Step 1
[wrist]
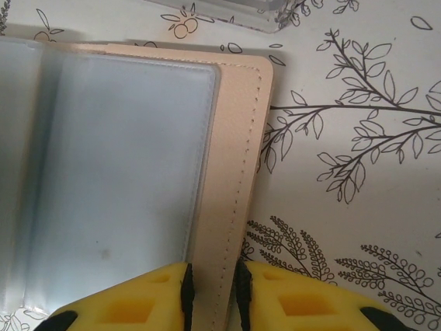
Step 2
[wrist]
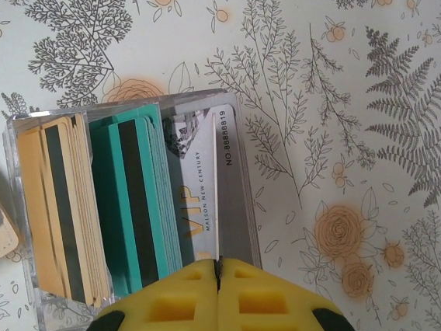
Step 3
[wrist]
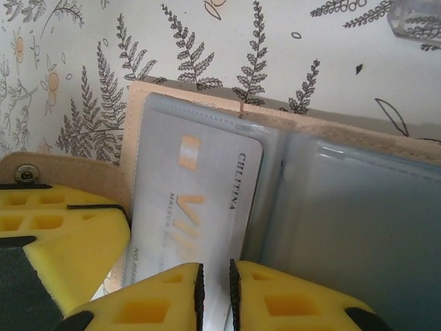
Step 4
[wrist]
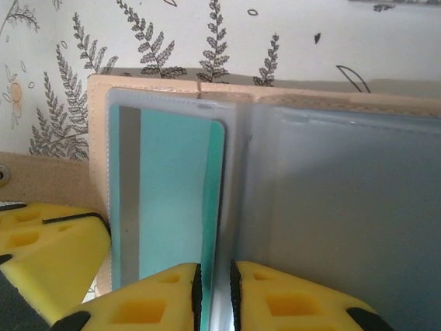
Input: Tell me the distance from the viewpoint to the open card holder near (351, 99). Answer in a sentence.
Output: That's 0.074 metres.
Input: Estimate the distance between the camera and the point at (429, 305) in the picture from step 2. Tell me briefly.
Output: 0.259 metres, roughly.
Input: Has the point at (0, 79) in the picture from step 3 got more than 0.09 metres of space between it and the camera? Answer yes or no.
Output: yes
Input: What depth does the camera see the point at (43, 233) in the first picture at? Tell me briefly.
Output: Looks like 0.109 metres.
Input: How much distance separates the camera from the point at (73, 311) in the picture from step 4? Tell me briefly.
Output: 0.063 metres or so.
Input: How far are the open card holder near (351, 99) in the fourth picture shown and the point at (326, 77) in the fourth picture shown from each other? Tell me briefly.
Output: approx 0.008 metres
